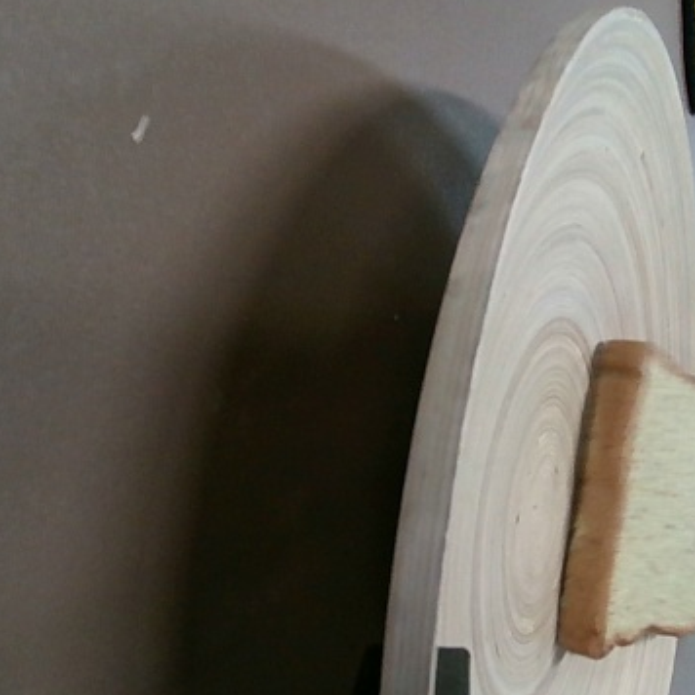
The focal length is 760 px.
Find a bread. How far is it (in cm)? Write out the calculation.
Location: (662, 455)
Opposite edges: (642, 637), (676, 368)
Size in pixels = sqrt((676 - 642)^2 + (637 - 368)^2) = 271 px
True size ≈ 10.1 cm
Depth = focal length * true size / size in pixels = 760 * 10.1 / 271 = 28.3 cm
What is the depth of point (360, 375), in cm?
18.3
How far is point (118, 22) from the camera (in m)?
0.119
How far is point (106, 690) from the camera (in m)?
0.119
